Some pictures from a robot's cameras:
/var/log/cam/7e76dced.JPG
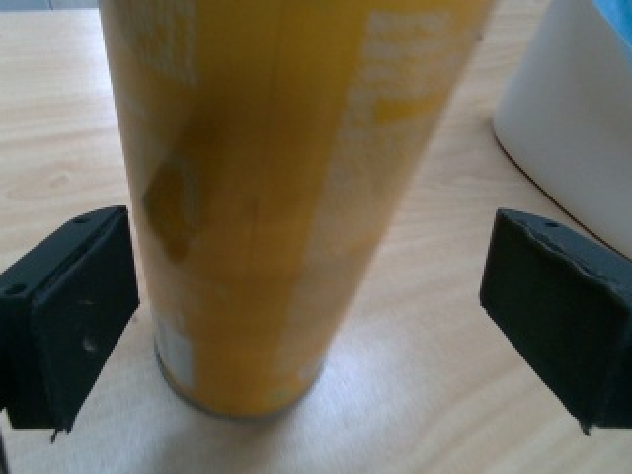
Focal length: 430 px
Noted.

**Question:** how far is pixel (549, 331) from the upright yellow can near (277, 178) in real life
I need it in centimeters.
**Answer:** 5.8

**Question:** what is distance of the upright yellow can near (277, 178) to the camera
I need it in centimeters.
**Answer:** 7.4

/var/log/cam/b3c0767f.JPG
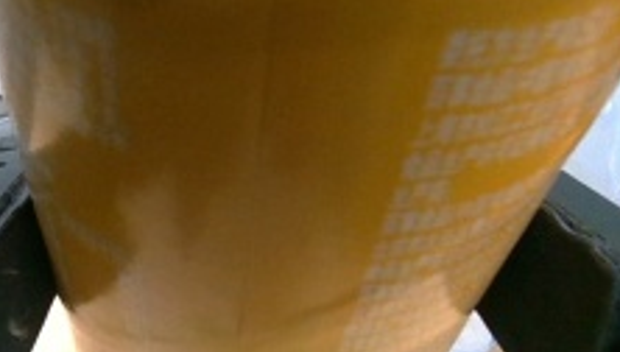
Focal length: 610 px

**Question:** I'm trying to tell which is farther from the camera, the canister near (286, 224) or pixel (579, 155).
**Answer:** pixel (579, 155)

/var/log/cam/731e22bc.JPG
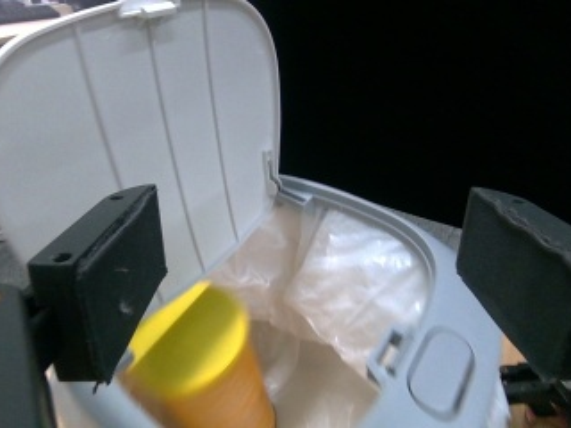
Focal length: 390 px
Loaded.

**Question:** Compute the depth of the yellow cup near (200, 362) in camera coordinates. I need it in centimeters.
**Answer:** 21.0

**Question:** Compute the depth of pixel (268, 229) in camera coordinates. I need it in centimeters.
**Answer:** 29.2

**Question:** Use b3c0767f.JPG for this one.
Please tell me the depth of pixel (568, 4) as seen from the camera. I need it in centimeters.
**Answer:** 4.7

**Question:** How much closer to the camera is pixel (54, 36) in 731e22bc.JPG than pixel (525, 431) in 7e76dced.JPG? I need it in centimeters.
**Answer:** 3.2

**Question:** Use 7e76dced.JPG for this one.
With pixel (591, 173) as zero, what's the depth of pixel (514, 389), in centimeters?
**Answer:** -6.4

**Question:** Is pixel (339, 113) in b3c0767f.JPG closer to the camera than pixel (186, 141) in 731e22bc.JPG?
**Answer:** yep

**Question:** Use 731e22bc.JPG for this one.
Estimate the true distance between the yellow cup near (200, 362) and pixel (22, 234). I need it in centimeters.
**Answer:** 11.2

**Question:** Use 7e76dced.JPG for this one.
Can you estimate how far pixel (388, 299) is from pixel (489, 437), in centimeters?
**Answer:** 6.4

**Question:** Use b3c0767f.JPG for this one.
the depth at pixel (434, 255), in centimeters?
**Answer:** 6.4

